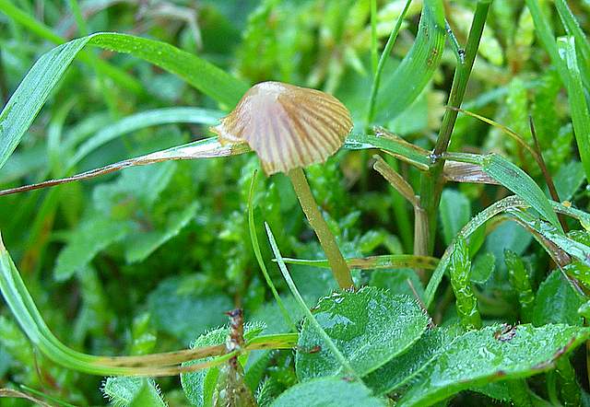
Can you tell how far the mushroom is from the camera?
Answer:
approximately 116 millimetres
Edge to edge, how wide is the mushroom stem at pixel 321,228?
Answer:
approximately 2 millimetres
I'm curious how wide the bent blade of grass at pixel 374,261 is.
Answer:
approximately 2 millimetres
